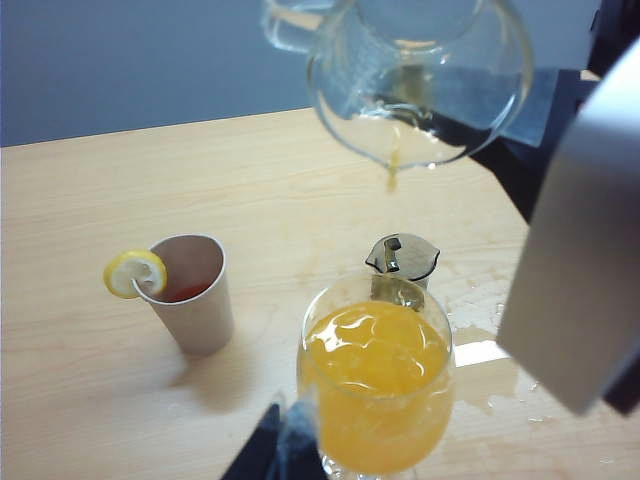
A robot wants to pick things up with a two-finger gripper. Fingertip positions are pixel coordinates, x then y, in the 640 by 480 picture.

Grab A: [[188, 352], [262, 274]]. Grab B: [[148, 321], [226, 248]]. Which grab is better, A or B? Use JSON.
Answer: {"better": "B", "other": "slips"}

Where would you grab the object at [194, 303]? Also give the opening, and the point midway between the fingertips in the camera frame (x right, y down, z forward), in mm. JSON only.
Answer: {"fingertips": [[139, 313], [228, 251]], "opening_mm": 88, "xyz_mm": [-118, 33, 380]}

